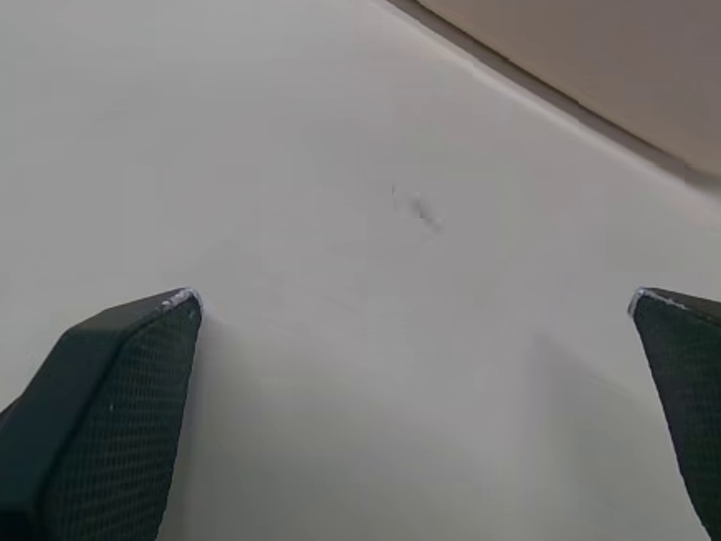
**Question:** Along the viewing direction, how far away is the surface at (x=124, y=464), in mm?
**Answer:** 72 millimetres

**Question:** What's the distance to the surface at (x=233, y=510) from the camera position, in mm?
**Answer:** 94 millimetres

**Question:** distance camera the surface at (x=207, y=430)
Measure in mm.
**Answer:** 98 millimetres

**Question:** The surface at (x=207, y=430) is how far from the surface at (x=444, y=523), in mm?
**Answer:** 40 millimetres

